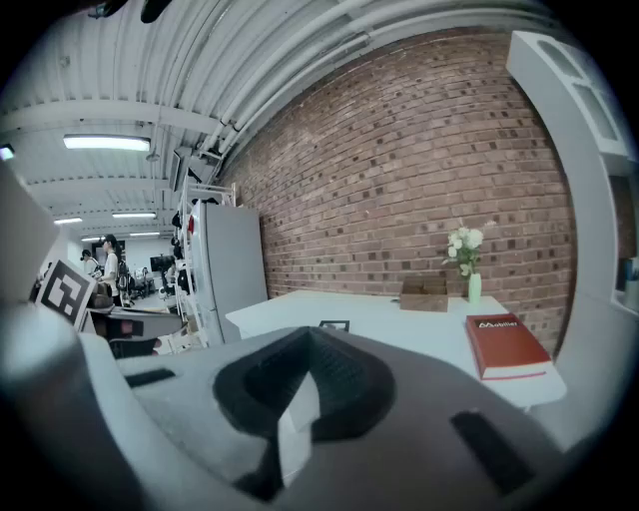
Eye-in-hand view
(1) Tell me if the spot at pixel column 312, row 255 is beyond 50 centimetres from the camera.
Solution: yes
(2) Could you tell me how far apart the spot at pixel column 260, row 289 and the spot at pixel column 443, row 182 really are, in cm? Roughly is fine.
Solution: I get 148 centimetres.
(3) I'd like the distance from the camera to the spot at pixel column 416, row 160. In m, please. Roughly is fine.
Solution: Its depth is about 0.60 metres.
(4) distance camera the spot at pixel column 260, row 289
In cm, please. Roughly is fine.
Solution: Somewhere near 129 centimetres.
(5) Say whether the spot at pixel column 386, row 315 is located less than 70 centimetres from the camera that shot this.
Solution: yes
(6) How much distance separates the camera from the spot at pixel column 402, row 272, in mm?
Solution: Maybe 704 millimetres.
